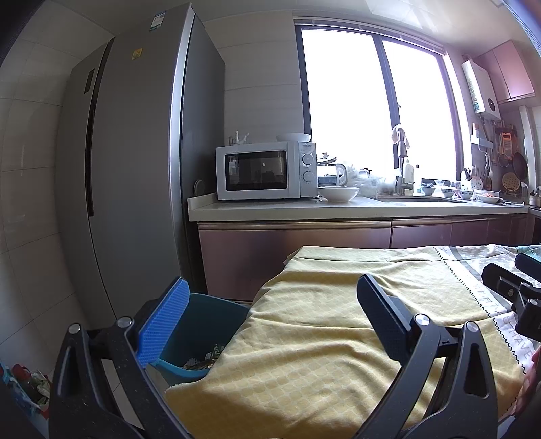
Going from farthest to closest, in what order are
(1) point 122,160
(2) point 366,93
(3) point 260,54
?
(2) point 366,93 > (3) point 260,54 > (1) point 122,160

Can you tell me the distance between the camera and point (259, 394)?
13.6 cm

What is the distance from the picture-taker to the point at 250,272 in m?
0.752

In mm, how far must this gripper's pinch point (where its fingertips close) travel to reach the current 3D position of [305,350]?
129

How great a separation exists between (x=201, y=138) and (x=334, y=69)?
111.3 centimetres

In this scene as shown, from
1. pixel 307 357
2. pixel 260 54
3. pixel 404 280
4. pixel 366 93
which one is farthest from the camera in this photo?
pixel 366 93

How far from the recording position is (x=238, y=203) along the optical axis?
878 millimetres

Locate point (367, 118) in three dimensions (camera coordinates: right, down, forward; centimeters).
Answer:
(67.2, -70.8, 124.5)

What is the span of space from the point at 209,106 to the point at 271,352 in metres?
1.068

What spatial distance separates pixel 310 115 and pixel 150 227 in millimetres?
1171

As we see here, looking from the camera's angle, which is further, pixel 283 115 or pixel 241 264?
pixel 283 115

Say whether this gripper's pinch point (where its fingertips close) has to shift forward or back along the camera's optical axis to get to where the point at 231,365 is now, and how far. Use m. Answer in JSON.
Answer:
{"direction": "forward", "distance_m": 0.039}

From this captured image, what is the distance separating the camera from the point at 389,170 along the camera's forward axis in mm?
1139

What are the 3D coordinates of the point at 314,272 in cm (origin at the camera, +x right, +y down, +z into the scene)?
(7.8, 9.7, 36.7)

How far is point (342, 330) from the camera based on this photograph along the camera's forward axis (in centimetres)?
21.5

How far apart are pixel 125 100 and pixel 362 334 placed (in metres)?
0.999

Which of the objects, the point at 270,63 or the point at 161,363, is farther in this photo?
the point at 270,63

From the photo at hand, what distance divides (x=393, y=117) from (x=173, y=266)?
162.7cm

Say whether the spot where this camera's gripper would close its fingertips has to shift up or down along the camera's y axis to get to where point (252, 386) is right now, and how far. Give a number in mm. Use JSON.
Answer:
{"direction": "down", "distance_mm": 120}

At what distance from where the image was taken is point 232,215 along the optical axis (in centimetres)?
71.8

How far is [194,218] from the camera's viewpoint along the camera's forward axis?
727mm

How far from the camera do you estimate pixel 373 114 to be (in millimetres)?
1234

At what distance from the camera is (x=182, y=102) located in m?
0.649

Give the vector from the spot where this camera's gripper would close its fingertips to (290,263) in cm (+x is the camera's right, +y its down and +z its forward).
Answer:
(3.9, 5.8, 29.3)

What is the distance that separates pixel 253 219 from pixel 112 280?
73.4cm

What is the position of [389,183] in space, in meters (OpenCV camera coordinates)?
(0.713, -0.213, 1.119)
